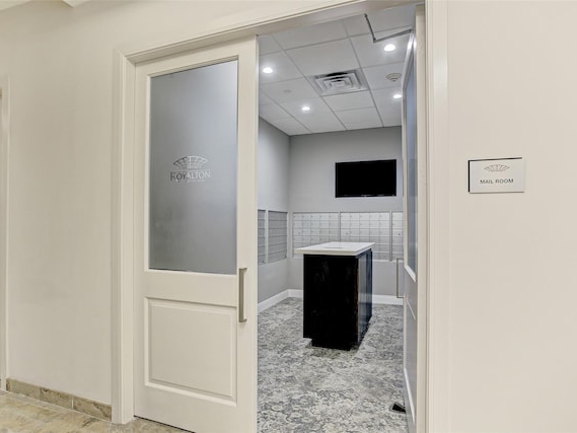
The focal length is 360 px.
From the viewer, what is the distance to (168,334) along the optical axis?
2087 millimetres

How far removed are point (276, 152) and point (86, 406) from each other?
441cm

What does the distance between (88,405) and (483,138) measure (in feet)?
8.62

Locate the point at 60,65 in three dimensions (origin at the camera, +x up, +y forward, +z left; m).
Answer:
(1.00, 2.34, 1.52)

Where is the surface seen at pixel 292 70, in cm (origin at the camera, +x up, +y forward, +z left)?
(145, 356, -4)

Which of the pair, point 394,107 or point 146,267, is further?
point 394,107

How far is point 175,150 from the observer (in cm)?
212

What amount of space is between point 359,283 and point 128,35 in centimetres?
284

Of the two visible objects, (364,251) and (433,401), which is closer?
(433,401)

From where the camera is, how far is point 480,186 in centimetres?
148

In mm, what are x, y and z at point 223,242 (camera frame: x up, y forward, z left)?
(-147, 1987, 364)

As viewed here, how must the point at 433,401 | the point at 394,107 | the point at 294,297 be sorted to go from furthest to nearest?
1. the point at 294,297
2. the point at 394,107
3. the point at 433,401

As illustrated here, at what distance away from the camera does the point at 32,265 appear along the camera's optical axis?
7.86 feet

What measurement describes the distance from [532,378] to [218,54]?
213 cm

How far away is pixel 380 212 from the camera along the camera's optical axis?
19.5 feet

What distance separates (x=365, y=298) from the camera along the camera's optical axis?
4049 millimetres

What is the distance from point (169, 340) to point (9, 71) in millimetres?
2248

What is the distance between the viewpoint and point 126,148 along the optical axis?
2.14 metres

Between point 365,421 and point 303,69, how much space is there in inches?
120

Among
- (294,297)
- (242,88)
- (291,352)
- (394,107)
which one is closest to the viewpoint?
(242,88)

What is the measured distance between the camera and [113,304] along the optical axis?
2126mm

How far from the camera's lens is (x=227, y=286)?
1.94 meters
